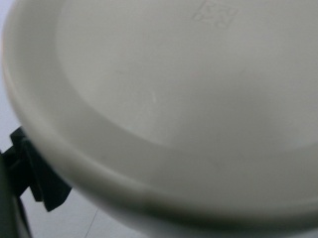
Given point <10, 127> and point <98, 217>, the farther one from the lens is point <10, 127>.
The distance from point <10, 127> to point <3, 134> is 9 mm.
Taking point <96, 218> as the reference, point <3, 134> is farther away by 47 mm.
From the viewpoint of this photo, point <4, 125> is 232 mm away.
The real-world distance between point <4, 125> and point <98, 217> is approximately 141 mm.
